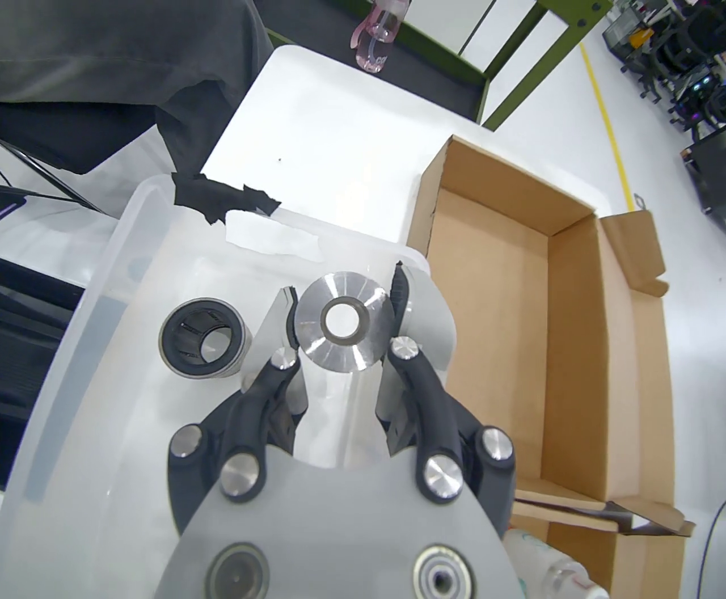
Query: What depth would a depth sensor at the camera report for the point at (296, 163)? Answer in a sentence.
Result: It's 12.3in away.
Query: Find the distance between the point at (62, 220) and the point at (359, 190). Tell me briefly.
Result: approx 20.8in
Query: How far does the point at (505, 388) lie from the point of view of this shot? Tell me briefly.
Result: Roughly 11.5in from the viewpoint.
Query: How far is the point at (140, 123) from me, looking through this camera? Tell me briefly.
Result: 16.7in, roughly.
